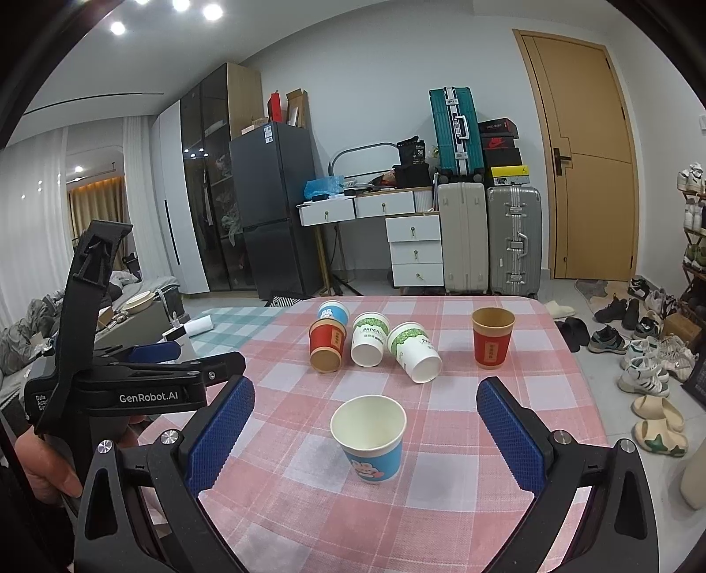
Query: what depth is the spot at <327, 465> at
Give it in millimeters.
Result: Somewhere near 284mm.
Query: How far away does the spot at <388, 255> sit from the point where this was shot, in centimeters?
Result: Around 230.0cm.
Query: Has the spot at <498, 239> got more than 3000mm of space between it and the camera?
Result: no
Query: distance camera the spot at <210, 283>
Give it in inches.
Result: Roughly 103.7in.
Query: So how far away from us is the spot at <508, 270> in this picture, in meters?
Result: It's 1.535m away.
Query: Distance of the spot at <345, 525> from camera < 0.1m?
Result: no
